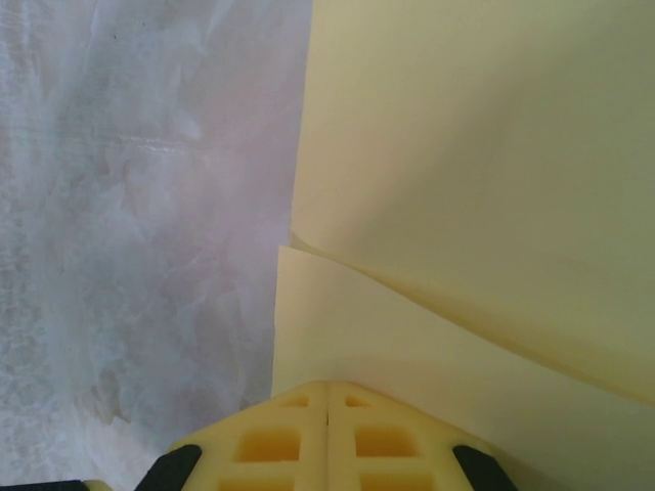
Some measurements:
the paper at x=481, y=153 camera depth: 3 inches
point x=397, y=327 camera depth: 3 inches
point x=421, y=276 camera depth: 3 inches
